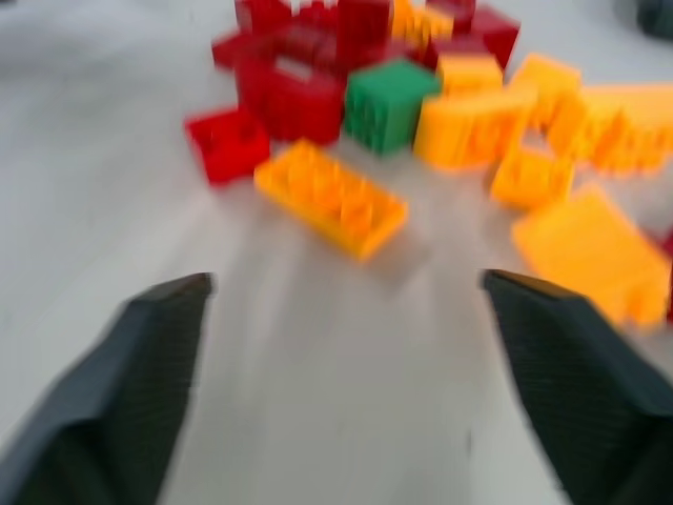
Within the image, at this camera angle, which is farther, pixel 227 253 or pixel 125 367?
pixel 227 253

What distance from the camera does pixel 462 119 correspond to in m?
0.185

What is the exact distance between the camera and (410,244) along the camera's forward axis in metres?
0.171

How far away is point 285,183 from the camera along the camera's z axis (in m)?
0.176

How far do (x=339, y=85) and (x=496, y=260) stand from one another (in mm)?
112

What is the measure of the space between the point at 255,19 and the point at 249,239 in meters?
0.165

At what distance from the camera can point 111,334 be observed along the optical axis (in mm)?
70

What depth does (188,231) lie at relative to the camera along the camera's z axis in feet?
0.556

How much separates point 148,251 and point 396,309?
0.321ft

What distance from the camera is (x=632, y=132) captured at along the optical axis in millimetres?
189

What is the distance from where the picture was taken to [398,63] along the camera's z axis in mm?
212

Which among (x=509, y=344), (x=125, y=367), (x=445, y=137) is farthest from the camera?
(x=445, y=137)

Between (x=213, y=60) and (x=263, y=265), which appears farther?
(x=213, y=60)

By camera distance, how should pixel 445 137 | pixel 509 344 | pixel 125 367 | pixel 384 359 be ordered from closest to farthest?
pixel 125 367
pixel 509 344
pixel 384 359
pixel 445 137

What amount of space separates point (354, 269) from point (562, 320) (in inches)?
3.72

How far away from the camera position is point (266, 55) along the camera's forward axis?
0.805ft

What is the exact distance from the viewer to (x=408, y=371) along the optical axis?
0.448 feet

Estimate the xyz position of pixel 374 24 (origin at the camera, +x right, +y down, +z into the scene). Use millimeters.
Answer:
(24, -126, 228)

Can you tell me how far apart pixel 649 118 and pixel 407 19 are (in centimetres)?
14.5

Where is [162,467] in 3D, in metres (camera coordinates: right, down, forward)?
(-0.030, 0.039, 0.074)

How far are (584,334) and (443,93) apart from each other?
164 mm

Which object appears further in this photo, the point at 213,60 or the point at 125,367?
the point at 213,60

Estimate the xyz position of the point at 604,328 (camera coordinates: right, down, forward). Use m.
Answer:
(0.045, 0.013, 0.068)
